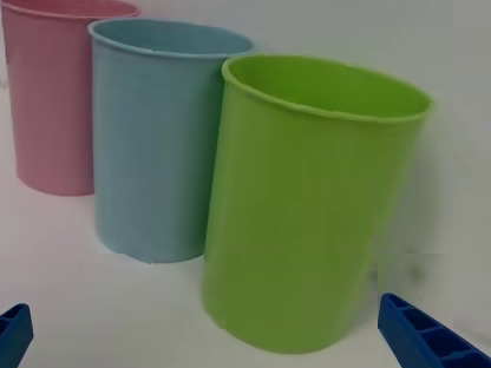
Input: To place the light blue bin near (157,105) at the green bin near (302,182), which direction across the image would it travel, left or right?
Output: right
Input: Is the green bin near (302,182) slimmer than 20 centimeters? Return a boolean.
Output: true
Input: Compared with the pink bin near (47,48), is the green bin near (302,182) on the right or the left in the picture?
Output: right
Input: Imagine the robot picked up the green bin near (302,182) and placed it at the pink bin near (47,48). Would it have moved the object closer to the camera or farther from the camera?
Output: farther
Input: Picture-wise, does getting the green bin near (302,182) to the light blue bin near (157,105) require moving it down or up?
Output: up
